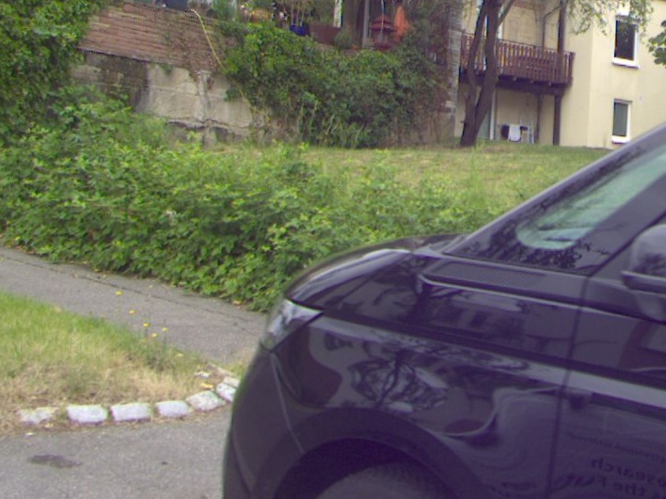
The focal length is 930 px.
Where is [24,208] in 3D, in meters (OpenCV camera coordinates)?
(-3.01, -0.44, 10.28)

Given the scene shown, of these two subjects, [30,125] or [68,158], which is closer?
[68,158]

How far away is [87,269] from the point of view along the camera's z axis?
9.19 meters

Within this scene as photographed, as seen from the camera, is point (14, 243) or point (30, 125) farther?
point (30, 125)

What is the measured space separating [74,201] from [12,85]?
351cm

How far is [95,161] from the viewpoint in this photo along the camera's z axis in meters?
10.4

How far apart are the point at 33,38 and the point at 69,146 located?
1.82m

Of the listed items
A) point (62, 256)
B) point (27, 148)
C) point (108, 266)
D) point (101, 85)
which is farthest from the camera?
point (101, 85)

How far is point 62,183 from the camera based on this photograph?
883cm

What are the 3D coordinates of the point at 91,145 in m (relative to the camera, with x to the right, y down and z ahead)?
(-2.49, -1.10, 10.64)

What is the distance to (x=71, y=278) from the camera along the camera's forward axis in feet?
27.9

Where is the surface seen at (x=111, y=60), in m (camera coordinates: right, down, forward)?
(-2.81, -2.42, 12.89)

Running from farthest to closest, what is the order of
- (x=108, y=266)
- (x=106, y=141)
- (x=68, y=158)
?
(x=106, y=141)
(x=68, y=158)
(x=108, y=266)

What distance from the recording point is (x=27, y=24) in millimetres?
11566

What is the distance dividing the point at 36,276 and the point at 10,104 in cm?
389

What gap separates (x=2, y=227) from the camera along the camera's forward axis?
1067 centimetres

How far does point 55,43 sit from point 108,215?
11.4 ft

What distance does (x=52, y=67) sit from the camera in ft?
39.7

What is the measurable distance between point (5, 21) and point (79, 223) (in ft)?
10.7

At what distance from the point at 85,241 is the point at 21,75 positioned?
287 cm

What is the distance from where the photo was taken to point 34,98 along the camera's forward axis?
11.9 m

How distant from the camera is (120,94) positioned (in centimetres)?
1300

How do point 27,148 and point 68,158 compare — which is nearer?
point 68,158
